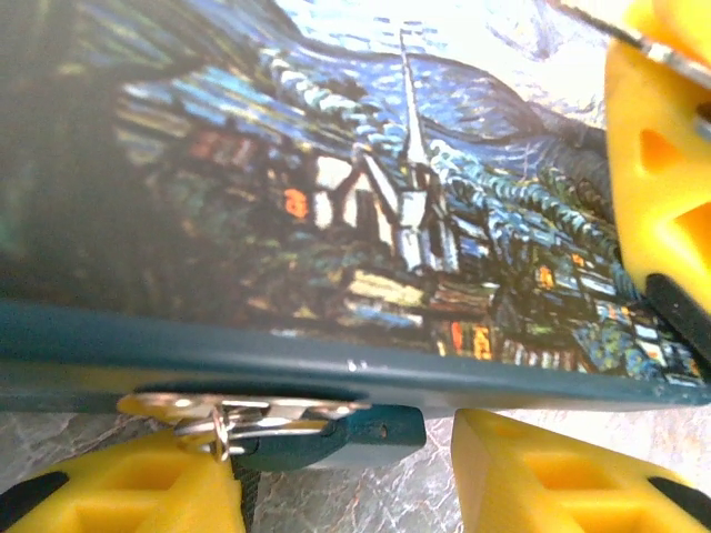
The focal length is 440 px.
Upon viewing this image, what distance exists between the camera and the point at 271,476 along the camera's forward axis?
10.0 centimetres

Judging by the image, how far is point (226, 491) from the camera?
70mm

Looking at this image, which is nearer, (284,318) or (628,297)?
(284,318)

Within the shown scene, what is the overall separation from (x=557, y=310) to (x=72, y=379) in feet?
0.204

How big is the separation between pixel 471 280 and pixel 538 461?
0.034 metres

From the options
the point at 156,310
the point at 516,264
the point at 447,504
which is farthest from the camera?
the point at 447,504

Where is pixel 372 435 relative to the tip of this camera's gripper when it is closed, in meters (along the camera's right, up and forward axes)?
(0.002, 0.008, -0.025)

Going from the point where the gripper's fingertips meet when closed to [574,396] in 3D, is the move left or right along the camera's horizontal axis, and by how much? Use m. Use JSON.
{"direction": "right", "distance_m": 0.030}

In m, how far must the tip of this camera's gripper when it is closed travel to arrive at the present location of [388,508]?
0.035

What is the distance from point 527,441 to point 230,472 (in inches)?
1.99

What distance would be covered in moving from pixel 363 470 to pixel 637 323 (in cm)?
7.5

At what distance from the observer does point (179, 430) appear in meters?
0.060

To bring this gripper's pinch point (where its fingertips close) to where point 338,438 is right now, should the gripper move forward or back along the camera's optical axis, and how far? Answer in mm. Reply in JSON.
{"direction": "back", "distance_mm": 26}

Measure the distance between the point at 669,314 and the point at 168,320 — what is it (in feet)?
0.240

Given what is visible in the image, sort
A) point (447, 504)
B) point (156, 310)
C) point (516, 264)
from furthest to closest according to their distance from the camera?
1. point (447, 504)
2. point (516, 264)
3. point (156, 310)

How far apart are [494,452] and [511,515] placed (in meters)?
0.010

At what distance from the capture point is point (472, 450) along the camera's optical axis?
0.080 metres

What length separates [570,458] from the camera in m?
0.070

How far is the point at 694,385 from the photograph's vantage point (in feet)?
0.217

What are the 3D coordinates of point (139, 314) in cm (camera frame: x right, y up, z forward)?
(-2.0, -0.4, 4.1)

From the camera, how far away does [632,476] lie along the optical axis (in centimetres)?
6.3

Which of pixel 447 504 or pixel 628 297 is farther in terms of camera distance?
pixel 447 504

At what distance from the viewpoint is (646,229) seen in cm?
6.2

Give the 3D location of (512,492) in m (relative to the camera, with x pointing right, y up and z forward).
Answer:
(0.023, -0.032, 0.061)

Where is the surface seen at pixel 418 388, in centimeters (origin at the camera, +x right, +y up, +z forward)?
(0.8, -1.5, 5.3)

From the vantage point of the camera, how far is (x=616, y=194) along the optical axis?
0.203 ft

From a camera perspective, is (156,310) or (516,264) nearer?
(156,310)
